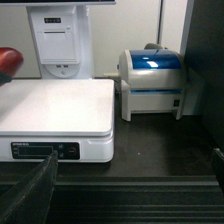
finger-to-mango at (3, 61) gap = 13.2 inches
